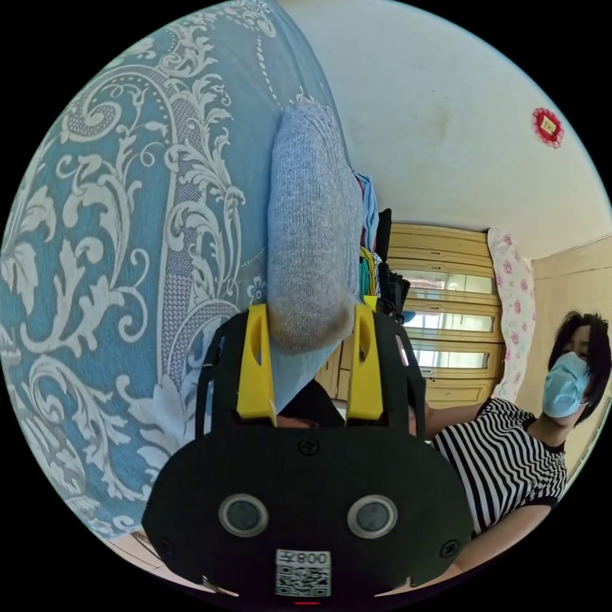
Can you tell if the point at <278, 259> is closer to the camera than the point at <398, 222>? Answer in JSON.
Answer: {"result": true}
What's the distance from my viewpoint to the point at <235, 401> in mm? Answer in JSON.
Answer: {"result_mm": 65}
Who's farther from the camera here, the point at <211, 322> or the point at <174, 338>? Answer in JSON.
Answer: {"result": "point at <211, 322>"}
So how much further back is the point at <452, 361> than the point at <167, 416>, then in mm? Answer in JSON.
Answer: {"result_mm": 1167}
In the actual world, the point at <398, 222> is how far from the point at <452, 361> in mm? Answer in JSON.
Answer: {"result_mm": 1332}
